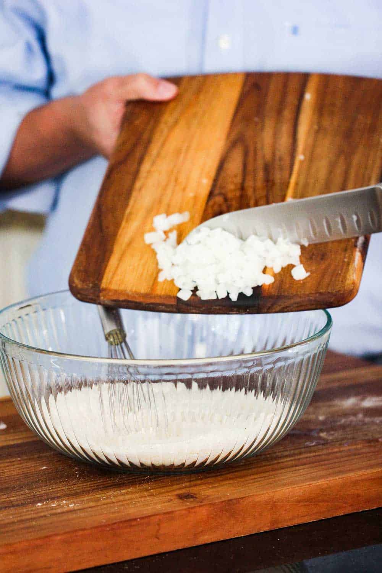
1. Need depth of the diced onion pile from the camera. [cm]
68.0 centimetres
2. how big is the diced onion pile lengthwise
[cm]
12.5 centimetres
